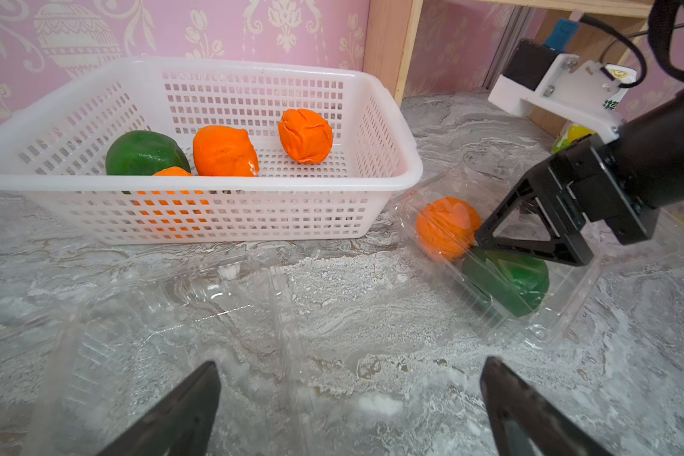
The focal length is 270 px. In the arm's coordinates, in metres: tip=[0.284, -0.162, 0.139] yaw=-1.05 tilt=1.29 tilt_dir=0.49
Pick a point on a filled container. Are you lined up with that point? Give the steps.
Filled container: pixel (567, 316)
Where the gripper would land if lowered vertically: (330, 446)
Error right in the picture ≈ 0.237 m
Error up in the picture ≈ 0.102 m
Picture right, in the arm's axes = (cos(yaw), sin(yaw)) = (cos(-1.05), sin(-1.05)) = (0.498, -0.867)
Picture up, in the arm's axes = (-sin(yaw), cos(yaw)) = (0.867, 0.498)
Move = error right × picture right + error up × picture up = 0.237 × (0.498, -0.867) + 0.102 × (0.867, 0.498) = (0.206, -0.155) m
New position = tip + move = (0.284, -0.162) + (0.206, -0.155) = (0.490, -0.317) m
Distance to move = √(0.206² + (-0.155)²) = 0.258 m
Lined up (within 0.02 m)? 0.258 ≥ 0.02, so no
